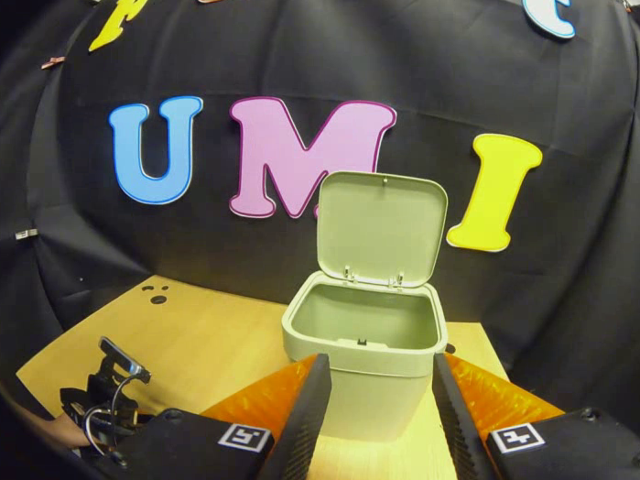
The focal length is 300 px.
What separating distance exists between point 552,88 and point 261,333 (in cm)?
93.6

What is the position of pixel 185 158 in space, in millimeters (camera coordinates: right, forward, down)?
(-326, 618, -208)

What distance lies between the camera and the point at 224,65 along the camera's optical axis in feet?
1.690

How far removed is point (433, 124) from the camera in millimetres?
490

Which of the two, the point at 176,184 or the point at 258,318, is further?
the point at 258,318

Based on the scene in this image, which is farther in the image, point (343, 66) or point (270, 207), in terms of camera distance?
point (270, 207)

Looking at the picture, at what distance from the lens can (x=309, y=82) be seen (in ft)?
1.657

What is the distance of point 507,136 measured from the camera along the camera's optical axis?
1.505 feet

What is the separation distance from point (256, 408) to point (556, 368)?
89.3cm

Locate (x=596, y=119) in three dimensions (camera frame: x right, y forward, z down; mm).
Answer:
(600, 381, -318)

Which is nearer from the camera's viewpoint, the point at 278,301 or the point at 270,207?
the point at 270,207

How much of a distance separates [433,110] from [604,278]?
0.625 meters

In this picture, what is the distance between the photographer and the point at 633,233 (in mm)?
388

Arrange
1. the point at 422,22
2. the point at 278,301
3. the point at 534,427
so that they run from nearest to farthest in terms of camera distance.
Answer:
the point at 534,427, the point at 422,22, the point at 278,301

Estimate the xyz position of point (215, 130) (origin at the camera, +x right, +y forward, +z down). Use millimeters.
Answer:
(-242, 582, -266)

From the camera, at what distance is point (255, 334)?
0.690 m

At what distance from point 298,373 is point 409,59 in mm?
590

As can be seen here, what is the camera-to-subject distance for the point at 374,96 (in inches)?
19.38

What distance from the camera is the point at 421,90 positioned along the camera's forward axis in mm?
467

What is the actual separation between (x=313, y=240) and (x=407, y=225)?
29.5 centimetres

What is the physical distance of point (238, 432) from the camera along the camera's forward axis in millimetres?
71

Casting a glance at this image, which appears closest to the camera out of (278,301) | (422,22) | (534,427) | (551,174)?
(534,427)

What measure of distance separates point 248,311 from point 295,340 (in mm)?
523
